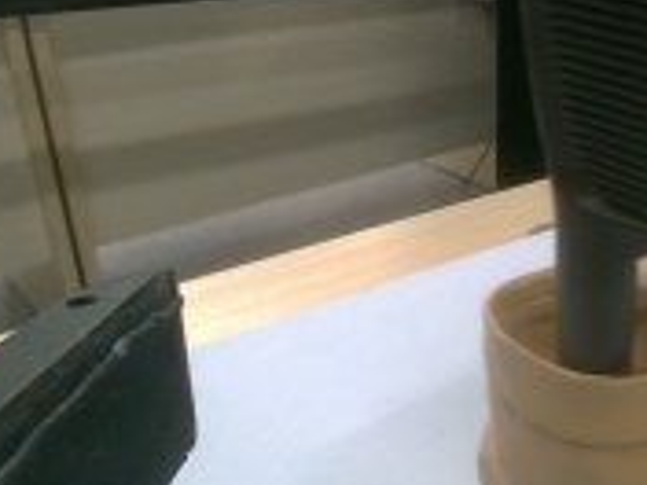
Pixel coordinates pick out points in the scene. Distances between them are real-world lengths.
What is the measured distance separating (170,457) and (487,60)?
5.846 feet

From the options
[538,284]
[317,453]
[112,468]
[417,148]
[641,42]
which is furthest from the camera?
[417,148]

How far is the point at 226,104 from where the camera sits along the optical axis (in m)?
1.54

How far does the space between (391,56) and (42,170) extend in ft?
2.26

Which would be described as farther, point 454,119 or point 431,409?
point 454,119

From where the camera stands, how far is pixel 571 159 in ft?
0.50

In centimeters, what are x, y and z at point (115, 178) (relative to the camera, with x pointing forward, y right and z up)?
(149.6, -35.0, 11.2)

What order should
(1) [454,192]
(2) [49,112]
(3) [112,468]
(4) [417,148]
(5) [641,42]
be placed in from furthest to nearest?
(1) [454,192] > (4) [417,148] > (2) [49,112] > (5) [641,42] > (3) [112,468]

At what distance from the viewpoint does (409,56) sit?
167.6cm

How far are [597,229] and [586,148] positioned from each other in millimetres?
19

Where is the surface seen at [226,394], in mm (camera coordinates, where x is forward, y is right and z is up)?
(320, -36, -59)

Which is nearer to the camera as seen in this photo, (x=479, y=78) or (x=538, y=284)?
(x=538, y=284)

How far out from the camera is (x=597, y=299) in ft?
0.56

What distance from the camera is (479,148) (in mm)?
2074

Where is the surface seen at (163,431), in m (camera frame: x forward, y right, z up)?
(0.090, -0.016, -0.020)

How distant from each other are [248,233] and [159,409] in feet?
6.01

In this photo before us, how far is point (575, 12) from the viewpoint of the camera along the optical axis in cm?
14.1

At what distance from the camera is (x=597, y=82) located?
14.2cm

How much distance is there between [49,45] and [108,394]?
138.5cm

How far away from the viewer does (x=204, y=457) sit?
0.945 feet

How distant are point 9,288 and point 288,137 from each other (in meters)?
0.65

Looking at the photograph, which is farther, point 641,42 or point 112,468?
point 641,42

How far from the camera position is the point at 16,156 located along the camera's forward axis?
4.546ft
